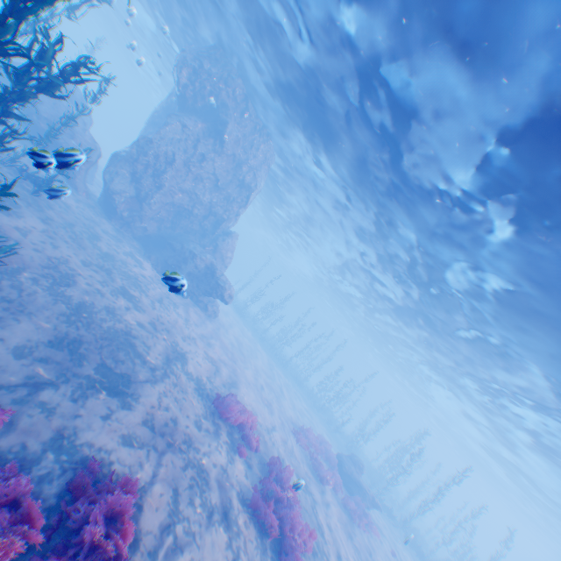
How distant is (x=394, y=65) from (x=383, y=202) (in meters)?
7.11

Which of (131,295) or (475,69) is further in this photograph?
(131,295)

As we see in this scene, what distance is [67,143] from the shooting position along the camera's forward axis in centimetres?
1574

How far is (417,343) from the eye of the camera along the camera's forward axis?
27969 mm

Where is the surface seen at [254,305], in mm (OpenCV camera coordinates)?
(-6741, 6513, 73125)

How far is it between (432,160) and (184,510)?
1344cm

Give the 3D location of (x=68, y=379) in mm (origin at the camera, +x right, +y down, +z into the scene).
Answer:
(-5156, 2402, 6832)

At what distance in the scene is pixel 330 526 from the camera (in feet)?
40.6

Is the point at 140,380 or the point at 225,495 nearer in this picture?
the point at 225,495

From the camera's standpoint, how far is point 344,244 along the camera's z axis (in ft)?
83.7

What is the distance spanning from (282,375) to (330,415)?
1060 centimetres

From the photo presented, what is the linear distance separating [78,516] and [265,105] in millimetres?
21437

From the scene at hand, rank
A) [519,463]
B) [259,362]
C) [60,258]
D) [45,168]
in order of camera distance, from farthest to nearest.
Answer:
[519,463]
[259,362]
[60,258]
[45,168]

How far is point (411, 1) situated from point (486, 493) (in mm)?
89248

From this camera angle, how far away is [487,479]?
163 ft

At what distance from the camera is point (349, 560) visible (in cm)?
1155

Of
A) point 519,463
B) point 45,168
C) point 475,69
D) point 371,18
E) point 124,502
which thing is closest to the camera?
point 45,168

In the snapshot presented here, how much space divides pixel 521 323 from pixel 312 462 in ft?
43.4

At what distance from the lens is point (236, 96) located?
19.7 m

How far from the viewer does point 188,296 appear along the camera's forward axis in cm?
1942

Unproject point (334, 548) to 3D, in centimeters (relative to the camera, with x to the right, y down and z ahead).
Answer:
(215, 1070, 1121)

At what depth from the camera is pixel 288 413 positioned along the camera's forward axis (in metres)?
20.9

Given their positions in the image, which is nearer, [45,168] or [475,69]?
[45,168]
